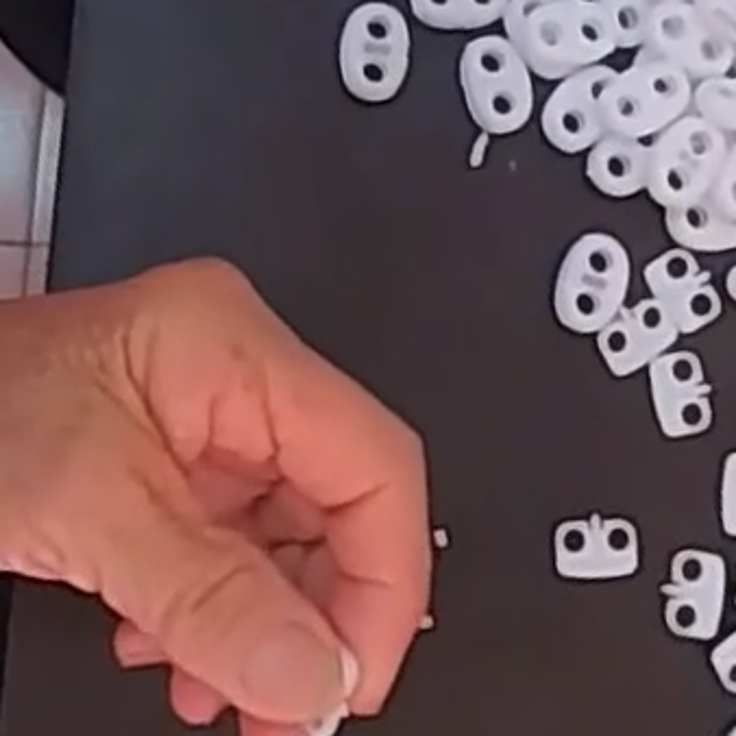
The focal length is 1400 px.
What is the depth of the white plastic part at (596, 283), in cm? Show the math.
Opposite edges: (591, 233), (591, 335)
Physical span: about 2.3 cm
Span in pixels = 335 - 233 = 102 px
Distance = focal length * physical span / span in pixels = 1400 * 2.3 / 102 = 31.6 cm
